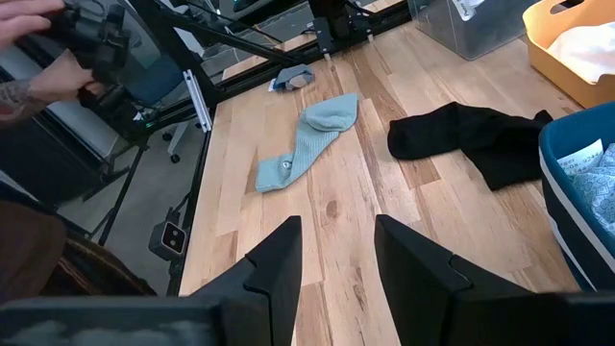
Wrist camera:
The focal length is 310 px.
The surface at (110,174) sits 2.685 m from the camera.
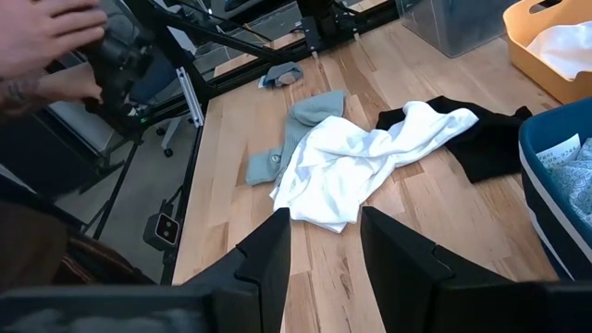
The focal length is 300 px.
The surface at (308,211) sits 0.420 m from the camera.
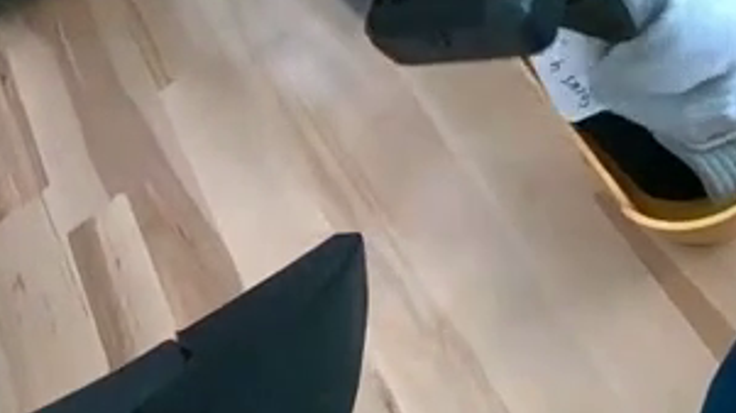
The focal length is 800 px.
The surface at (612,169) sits 0.349 m from the camera.
